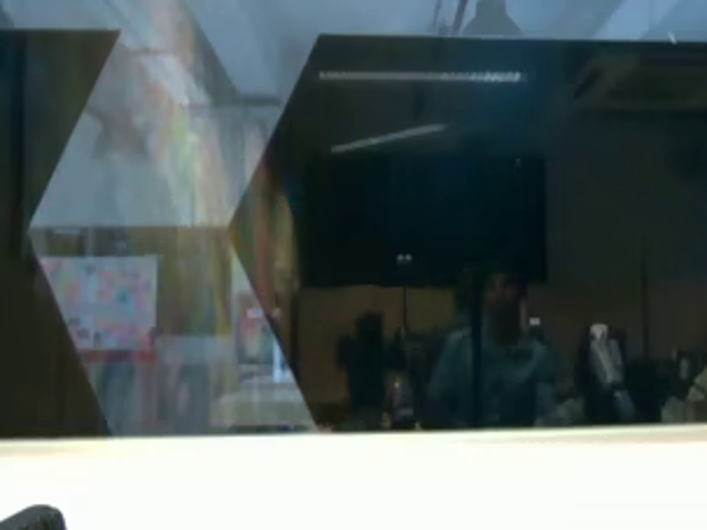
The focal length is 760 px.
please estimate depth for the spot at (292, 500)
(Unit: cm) 75 cm
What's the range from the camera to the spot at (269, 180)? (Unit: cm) 82 cm
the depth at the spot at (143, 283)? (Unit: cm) 82 cm
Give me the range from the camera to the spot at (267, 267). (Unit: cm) 82 cm
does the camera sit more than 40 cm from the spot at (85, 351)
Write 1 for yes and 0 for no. 1
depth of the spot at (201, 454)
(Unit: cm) 78 cm
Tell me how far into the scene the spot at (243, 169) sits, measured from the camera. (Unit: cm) 82 cm
